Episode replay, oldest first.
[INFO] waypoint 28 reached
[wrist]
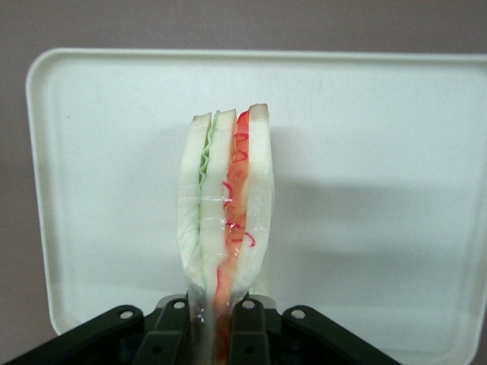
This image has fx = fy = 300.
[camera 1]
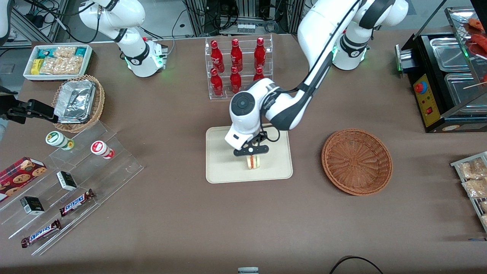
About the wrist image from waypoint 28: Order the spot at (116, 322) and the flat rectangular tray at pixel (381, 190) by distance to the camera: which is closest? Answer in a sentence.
That's the spot at (116, 322).
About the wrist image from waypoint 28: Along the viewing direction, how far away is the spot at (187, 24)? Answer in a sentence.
It's about 23 centimetres away.
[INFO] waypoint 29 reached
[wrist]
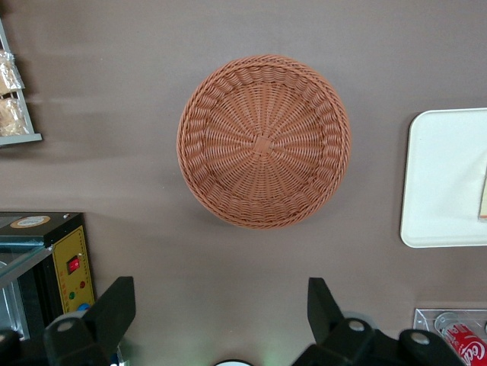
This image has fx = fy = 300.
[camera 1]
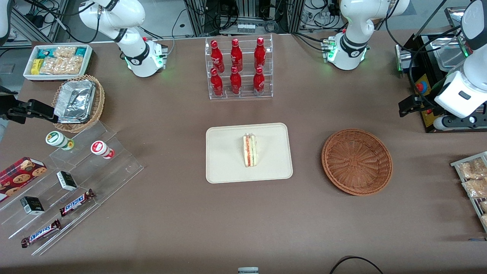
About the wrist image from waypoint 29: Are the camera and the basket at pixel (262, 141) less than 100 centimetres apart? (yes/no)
Yes
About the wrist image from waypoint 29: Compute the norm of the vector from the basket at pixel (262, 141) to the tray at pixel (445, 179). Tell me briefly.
Around 36 centimetres, point to point.
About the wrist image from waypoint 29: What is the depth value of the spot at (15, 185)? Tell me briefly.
Depth: 59 centimetres.
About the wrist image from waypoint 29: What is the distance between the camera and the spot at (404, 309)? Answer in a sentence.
The depth is 63 centimetres.
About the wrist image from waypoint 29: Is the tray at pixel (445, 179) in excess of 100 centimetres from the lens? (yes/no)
No
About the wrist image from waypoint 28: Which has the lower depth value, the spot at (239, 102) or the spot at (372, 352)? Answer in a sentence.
The spot at (372, 352) is the nearer one.
